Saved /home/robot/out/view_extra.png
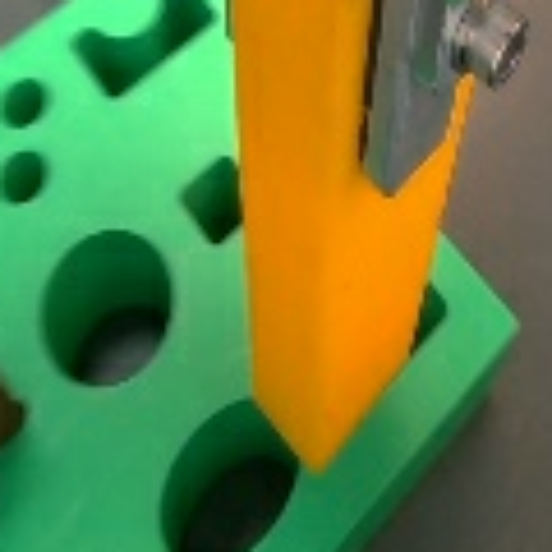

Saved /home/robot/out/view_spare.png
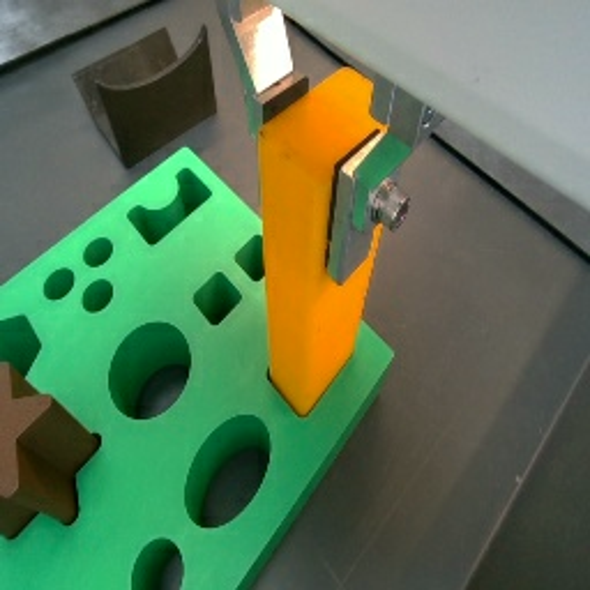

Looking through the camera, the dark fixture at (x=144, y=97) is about 361 millimetres away.
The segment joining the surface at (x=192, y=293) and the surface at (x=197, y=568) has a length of 132 millimetres.
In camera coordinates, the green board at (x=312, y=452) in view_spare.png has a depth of 212 millimetres.
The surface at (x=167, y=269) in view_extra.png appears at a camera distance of 292 millimetres.
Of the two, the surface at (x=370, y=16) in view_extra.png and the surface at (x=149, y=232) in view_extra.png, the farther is the surface at (x=149, y=232) in view_extra.png.
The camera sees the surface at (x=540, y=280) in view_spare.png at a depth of 332 millimetres.
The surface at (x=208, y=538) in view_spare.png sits 192 millimetres from the camera.
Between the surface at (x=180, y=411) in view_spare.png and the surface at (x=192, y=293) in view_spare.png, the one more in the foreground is the surface at (x=180, y=411) in view_spare.png.
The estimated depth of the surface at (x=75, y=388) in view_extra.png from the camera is 272 millimetres.
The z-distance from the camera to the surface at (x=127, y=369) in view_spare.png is 255 millimetres.
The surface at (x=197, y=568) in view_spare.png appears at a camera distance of 186 millimetres.
